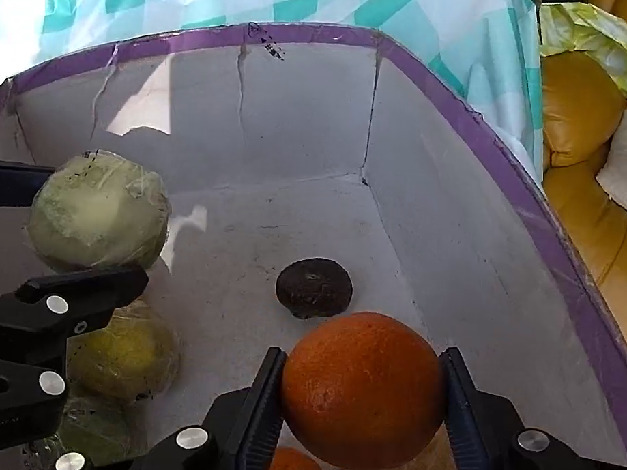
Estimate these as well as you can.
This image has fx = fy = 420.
Input: Planning a pinch grasp: is the big orange at (363,399) narrower than the 20 mm finger gap?
Output: No
Input: What's the distance from my viewpoint to the big orange at (363,399), in mm?
Output: Depth: 96 mm.
